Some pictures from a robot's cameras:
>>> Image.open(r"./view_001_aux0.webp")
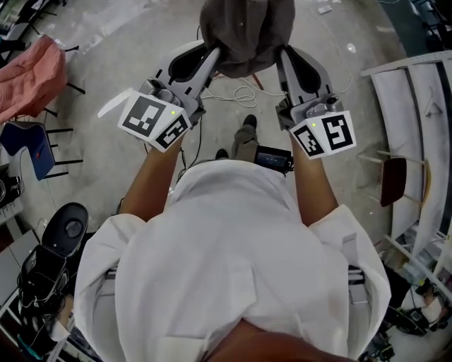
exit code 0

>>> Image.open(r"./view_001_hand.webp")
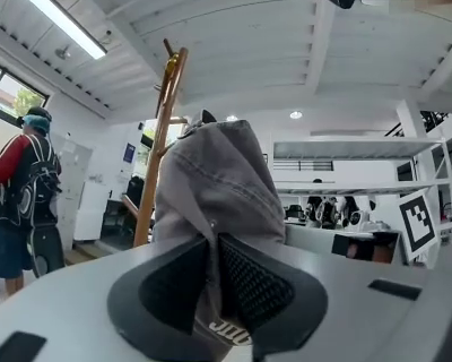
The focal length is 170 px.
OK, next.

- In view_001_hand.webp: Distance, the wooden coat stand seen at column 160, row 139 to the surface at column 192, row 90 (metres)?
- 2.37 m
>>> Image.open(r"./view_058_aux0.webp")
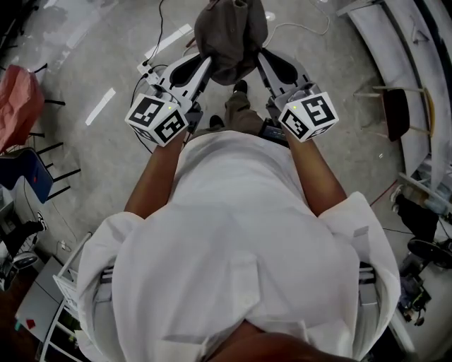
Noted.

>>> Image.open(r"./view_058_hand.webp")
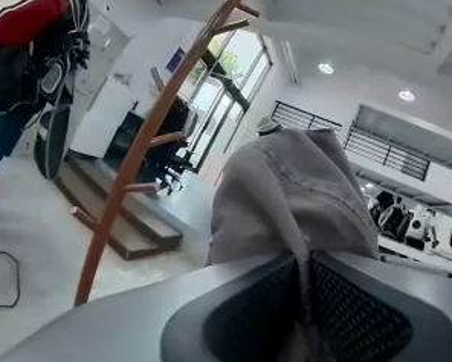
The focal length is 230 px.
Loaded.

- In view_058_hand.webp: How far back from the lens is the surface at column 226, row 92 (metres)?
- 5.56 m
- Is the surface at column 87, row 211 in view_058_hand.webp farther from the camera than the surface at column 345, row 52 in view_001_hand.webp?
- Yes
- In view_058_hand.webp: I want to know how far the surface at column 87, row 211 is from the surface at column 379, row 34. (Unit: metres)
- 3.37 m
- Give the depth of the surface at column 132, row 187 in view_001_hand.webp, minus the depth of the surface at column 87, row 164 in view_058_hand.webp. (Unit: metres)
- 0.46 m
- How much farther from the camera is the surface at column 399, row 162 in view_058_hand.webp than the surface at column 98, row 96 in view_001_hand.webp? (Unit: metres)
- 3.98 m
